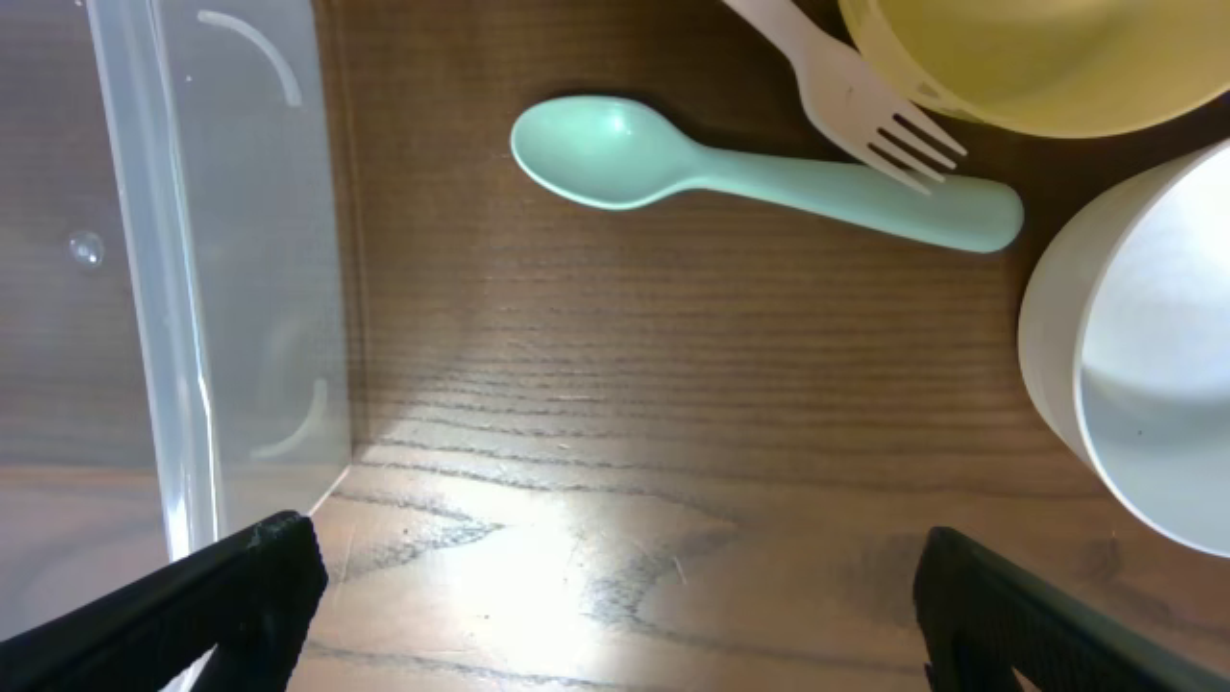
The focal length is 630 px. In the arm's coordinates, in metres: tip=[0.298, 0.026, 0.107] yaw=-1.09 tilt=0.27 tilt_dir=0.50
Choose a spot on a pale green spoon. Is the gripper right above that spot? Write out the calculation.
Pale green spoon: at (600, 150)
Where the gripper would land: (612, 390)
Gap right in the picture ≈ -0.004 m
Gap up in the picture ≈ 0.077 m
Picture right, in the arm's axes = (cos(yaw), sin(yaw)) = (cos(-1.09), sin(-1.09)) = (0.462, -0.887)
Picture up, in the arm's axes = (-sin(yaw), cos(yaw)) = (0.887, 0.462)
Move = gap right × picture right + gap up × picture up = -0.004 × (0.462, -0.887) + 0.077 × (0.887, 0.462) = (0.066, 0.039) m
Goal = tip + move = (0.298, 0.026) + (0.066, 0.039) = (0.364, 0.065) m
Length of the move = √(0.066² + 0.039²) = 0.077 m
Lined up (within 0.02 m)? 0.077 ≥ 0.02, so no
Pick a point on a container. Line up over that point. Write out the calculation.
Container: at (177, 410)
Where the gripper would land: (612, 390)
Gap right in the picture ≈ -0.154 m
Gap up in the picture ≈ -0.009 m
Picture right, in the arm's axes = (cos(yaw), sin(yaw)) = (cos(-1.09), sin(-1.09)) = (0.462, -0.887)
Picture up, in the arm's axes = (-sin(yaw), cos(yaw)) = (0.887, 0.462)
Move = gap right × picture right + gap up × picture up = -0.154 × (0.462, -0.887) + (-0.009) × (0.887, 0.462) = (-0.079, 0.132) m
Goal = tip + move = (0.298, 0.026) + (-0.079, 0.132) = (0.219, 0.158) m
Length of the move = √((-0.079)² + 0.132²) = 0.154 m
Lined up before the move (within 0.02 m)? 0.154 ≥ 0.02, so no
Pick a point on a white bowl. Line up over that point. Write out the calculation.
White bowl: at (1125, 310)
Where the gripper would land: (612, 390)
Gap right in the picture ≈ 0.168 m
Gap up in the picture ≈ 0.028 m
Picture right, in the arm's axes = (cos(yaw), sin(yaw)) = (cos(-1.09), sin(-1.09)) = (0.462, -0.887)
Picture up, in the arm's axes = (-sin(yaw), cos(yaw)) = (0.887, 0.462)
Move = gap right × picture right + gap up × picture up = 0.168 × (0.462, -0.887) + 0.028 × (0.887, 0.462) = (0.102, -0.136) m
Goal = tip + move = (0.298, 0.026) + (0.102, -0.136) = (0.400, -0.110) m
Length of the move = √(0.102² + (-0.136)²) = 0.170 m
Lined up before the move (within 0.02 m)? 0.170 ≥ 0.02, so no
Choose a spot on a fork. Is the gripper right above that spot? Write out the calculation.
Fork: at (852, 104)
Where the gripper would land: (612, 390)
Gap right in the picture ≈ 0.073 m
Gap up in the picture ≈ 0.092 m
Picture right, in the arm's axes = (cos(yaw), sin(yaw)) = (cos(-1.09), sin(-1.09)) = (0.462, -0.887)
Picture up, in the arm's axes = (-sin(yaw), cos(yaw)) = (0.887, 0.462)
Move = gap right × picture right + gap up × picture up = 0.073 × (0.462, -0.887) + 0.092 × (0.887, 0.462) = (0.115, -0.022) m
Goal = tip + move = (0.298, 0.026) + (0.115, -0.022) = (0.413, 0.004) m
Length of the move = √(0.115² + (-0.022)²) = 0.117 m
Lined up (within 0.02 m)? 0.117 ≥ 0.02, so no
